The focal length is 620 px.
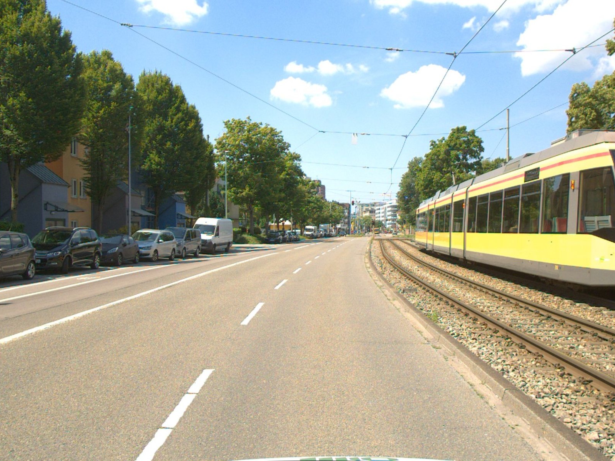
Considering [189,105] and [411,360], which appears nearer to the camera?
[411,360]

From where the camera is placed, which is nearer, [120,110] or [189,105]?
[120,110]

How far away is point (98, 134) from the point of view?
130 feet

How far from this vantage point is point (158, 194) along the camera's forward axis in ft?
169

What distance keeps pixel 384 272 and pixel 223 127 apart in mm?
60480

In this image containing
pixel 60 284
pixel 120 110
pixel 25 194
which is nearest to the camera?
pixel 60 284

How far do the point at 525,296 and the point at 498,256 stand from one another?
4244 millimetres

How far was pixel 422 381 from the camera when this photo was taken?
20.6ft

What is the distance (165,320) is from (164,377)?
4.06 meters

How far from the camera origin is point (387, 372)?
22.0 feet

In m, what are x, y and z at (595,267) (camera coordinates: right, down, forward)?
(5.67, 0.69, 12.15)

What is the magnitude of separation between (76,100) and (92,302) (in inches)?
755

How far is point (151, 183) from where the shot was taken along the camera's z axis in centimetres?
4998

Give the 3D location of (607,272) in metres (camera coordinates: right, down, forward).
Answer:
(5.71, 0.76, 11.74)

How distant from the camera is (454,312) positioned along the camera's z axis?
38.5 ft

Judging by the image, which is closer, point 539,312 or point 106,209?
point 539,312

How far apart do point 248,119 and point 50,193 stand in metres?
46.8

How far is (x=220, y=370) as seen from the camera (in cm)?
677

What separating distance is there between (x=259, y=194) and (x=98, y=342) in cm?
7080

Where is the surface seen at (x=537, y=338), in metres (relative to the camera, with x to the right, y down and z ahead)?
(3.44, 1.54, 9.25)

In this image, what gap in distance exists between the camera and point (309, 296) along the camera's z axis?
559 inches

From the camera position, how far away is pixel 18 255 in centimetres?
2062

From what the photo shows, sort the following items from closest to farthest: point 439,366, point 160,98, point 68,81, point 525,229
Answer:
point 439,366, point 525,229, point 68,81, point 160,98
